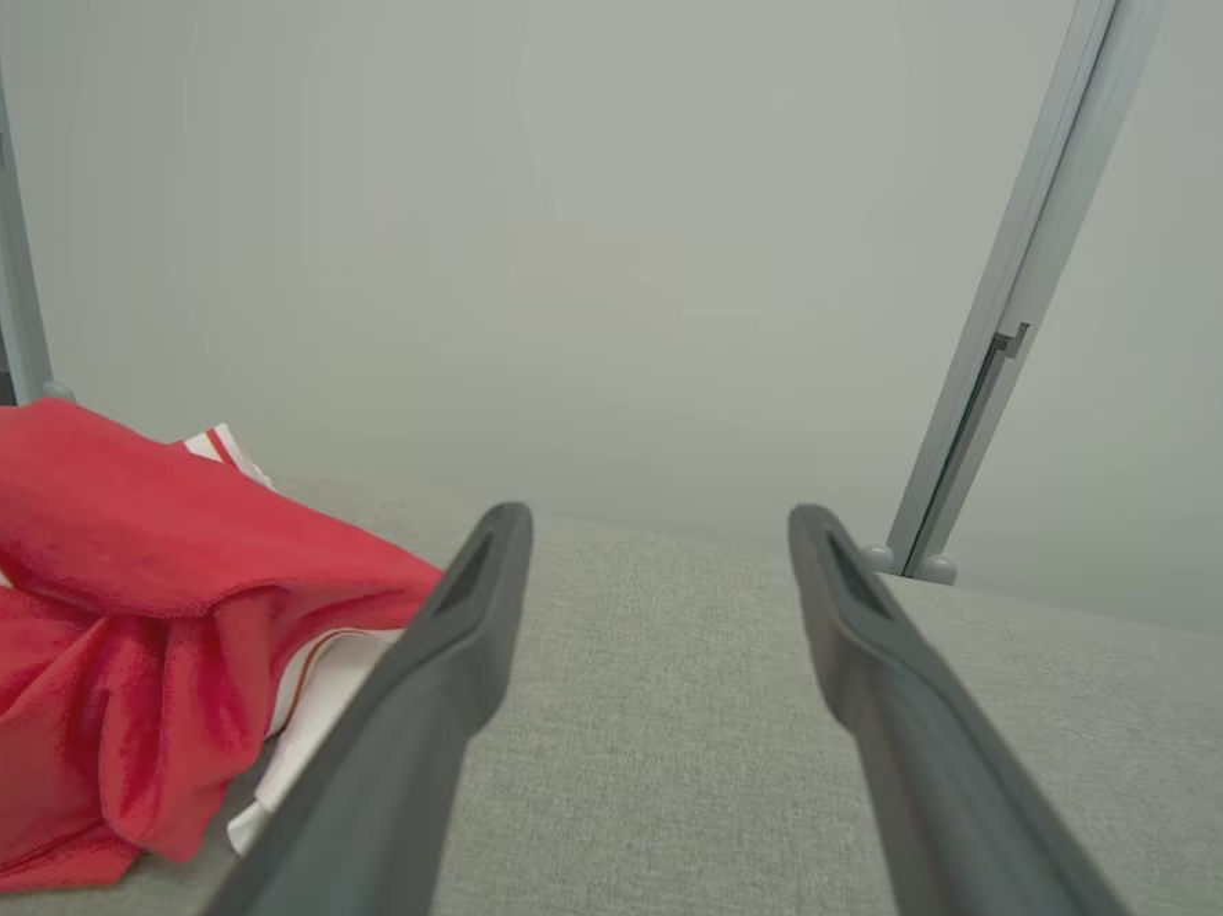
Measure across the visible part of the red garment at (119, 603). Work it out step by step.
Real size ≈ 14.5 cm
Opposite edges: (119, 426), (119, 876)
Size in the image = 876 − 426 = 450 px
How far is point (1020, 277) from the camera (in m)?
0.62
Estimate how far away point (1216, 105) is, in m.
0.55
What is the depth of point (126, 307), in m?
0.71
